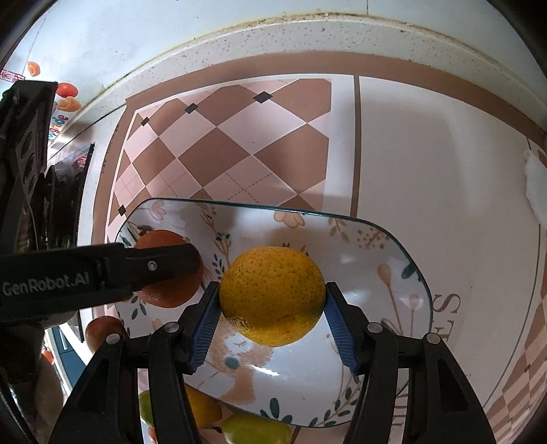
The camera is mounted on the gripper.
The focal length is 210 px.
**what's the real distance the brownish fruit @ column 103, row 329 to the dark orange @ column 170, row 293
1: 15.3 centimeters 2: 28.0 centimeters**
1

**camera distance: the brownish fruit @ column 103, row 329 less than the dark orange @ column 170, row 293?
1: Yes 2: No**
2

**Could you estimate how far the point at column 232, row 80 is from the camera?
1: 3.9 centimeters 2: 1.9 centimeters 3: 17.5 centimeters 4: 8.3 centimeters**
3

**From the camera, how far is the point at column 115, row 311?
1: 10.0 centimeters 2: 45.4 centimeters 3: 21.3 centimeters 4: 4.7 centimeters**
3

**How far away does the point at column 429, row 184 sit from the point where this was shot?
1: 5.9 centimeters 2: 12.1 centimeters 3: 24.9 centimeters**
2

**Guess how far the point at column 439, row 188 is from the lens.
1: 17.0 centimeters 2: 11.8 centimeters 3: 8.2 centimeters**
2

**Give me the range from the camera to the point at column 333, row 88.
1: 2.0 centimeters 2: 3.9 centimeters 3: 7.5 centimeters 4: 14.5 centimeters**
4

